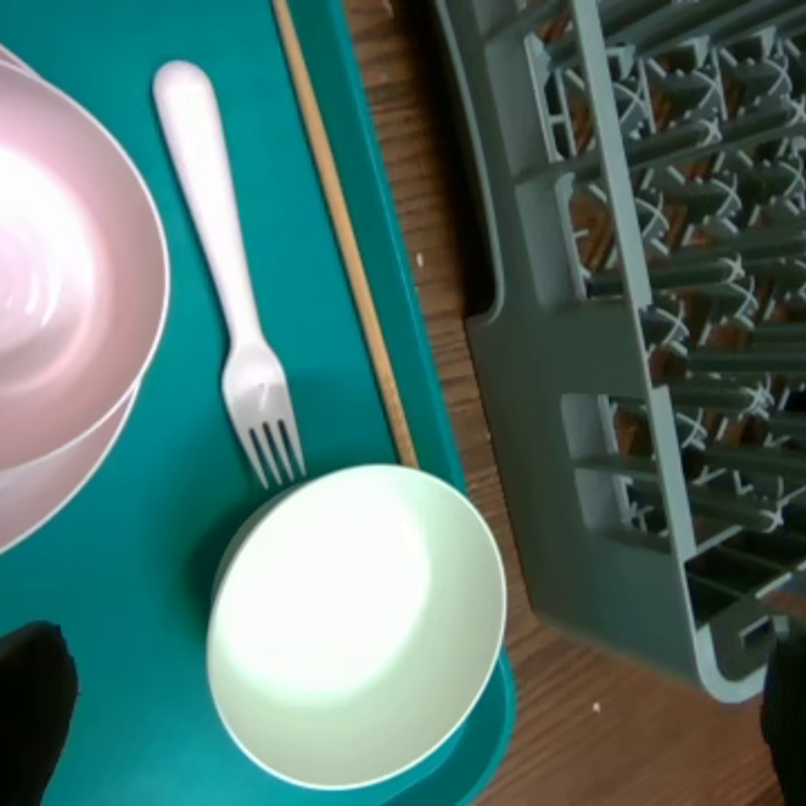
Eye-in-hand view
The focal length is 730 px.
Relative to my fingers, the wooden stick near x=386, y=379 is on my left.
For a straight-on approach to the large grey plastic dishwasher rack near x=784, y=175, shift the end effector 19.1 centimeters to the right and 1.3 centimeters up.
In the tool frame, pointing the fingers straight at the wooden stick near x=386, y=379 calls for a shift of 1.5 centimeters to the left and 5.4 centimeters down.
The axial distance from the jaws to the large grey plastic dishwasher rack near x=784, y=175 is 32.4 centimeters.
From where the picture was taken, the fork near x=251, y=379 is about 28.0 centimeters away.
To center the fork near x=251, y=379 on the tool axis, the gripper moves 6.5 centimeters to the left and 4.2 centimeters down.
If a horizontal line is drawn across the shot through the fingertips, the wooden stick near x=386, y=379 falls above it.
